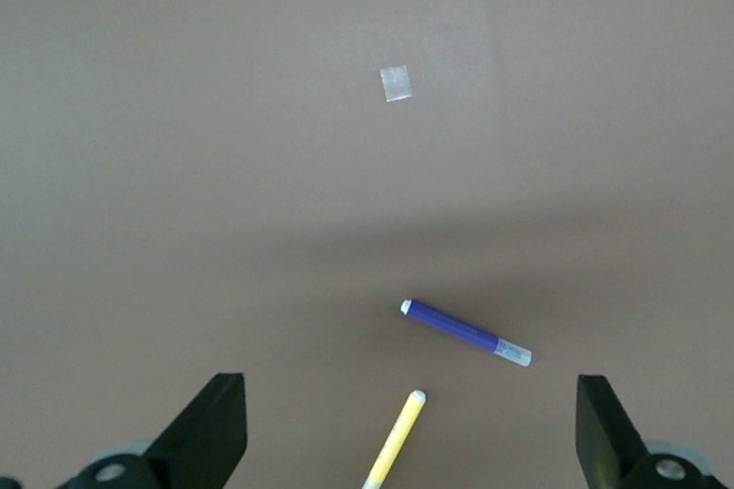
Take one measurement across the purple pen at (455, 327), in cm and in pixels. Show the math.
Real size ≈ 13.5 cm
Endpoints: (401, 304), (530, 359)
Size in pixels = √((530 − 401)² + (359 − 304)²) = 140 px
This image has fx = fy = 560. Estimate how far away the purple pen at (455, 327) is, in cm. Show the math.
Distance = focal length × real size ÷ size in pixels = 560 × 13.5 ÷ 140 = 54.0 cm
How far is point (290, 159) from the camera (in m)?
0.52
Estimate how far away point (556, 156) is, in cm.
52.3
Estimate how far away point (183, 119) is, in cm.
51.6
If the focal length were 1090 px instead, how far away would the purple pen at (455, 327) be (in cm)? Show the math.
Distance = focal length × real size ÷ size in pixels = 1090 × 13.5 ÷ 140 = 105.1 cm
